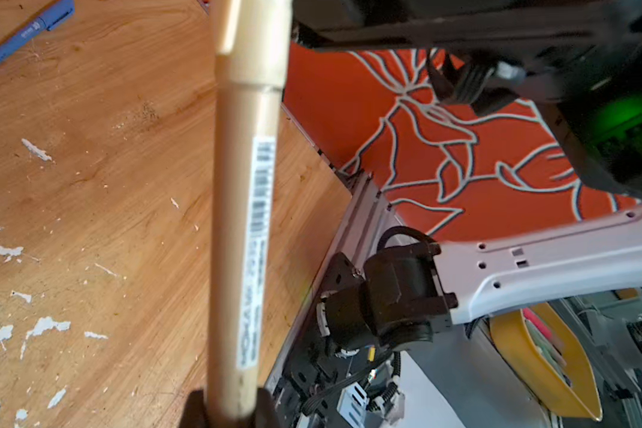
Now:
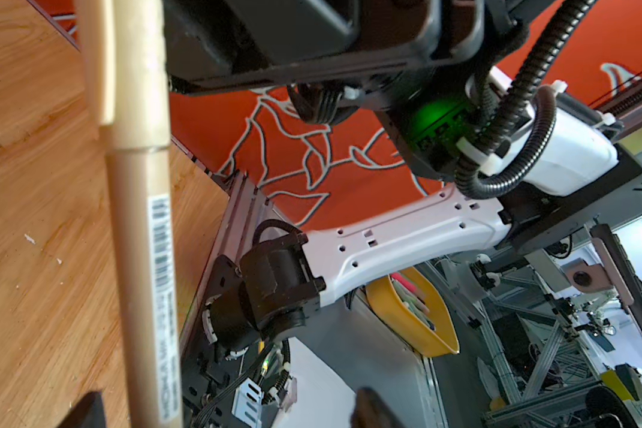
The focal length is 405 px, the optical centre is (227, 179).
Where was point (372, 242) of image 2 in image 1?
[522, 262]
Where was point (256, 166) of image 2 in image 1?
[382, 168]
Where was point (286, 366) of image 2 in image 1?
[395, 379]
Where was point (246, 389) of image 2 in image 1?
[352, 391]
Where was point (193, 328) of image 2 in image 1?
[307, 317]
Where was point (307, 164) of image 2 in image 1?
[442, 175]
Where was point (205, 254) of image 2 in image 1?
[323, 249]
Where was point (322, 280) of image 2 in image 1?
[453, 297]
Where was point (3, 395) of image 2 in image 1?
[145, 334]
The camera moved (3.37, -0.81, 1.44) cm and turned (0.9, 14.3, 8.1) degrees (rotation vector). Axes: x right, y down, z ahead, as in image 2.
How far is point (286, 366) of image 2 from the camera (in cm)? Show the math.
In image 1: (395, 379)
Lens distortion: small, but non-square pixels can throw off triangulation
Estimated depth ≈ 51.7 cm
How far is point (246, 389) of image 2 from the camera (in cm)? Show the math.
In image 1: (352, 391)
Lens distortion: small, but non-square pixels can throw off triangulation
Estimated depth ≈ 46.4 cm
